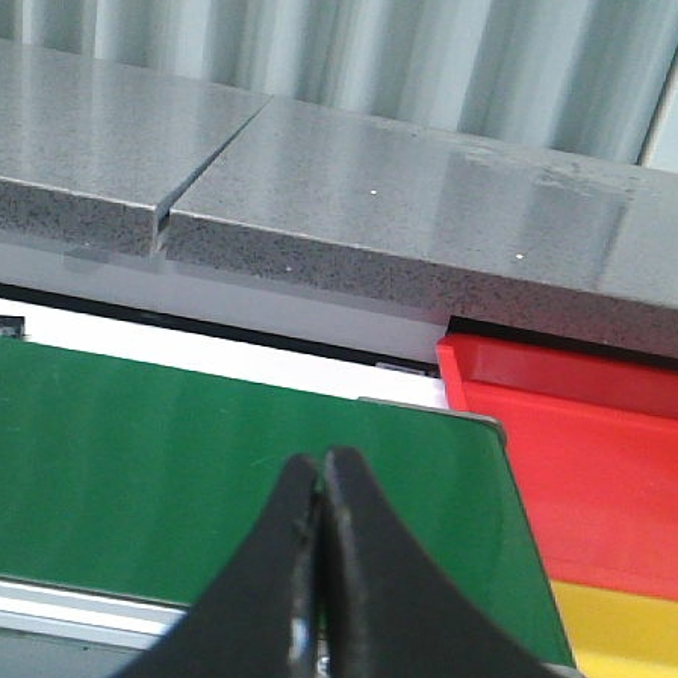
- The red tray seen at (663, 478): how far in front of the fingers, along the direction the hand points?
[A] 326 millimeters
[B] 1353 millimeters
[C] 665 millimeters
[D] 2754 millimeters
- [A] 326 millimeters
- how far to the yellow tray seen at (633, 640) from the fingertips
[A] 295 millimeters
[B] 168 millimeters
[C] 520 millimeters
[D] 95 millimeters
- [A] 295 millimeters
- Does the red tray seen at (663, 478) appear on the right-hand side relative to the gripper?
[A] Yes
[B] No
- [A] Yes
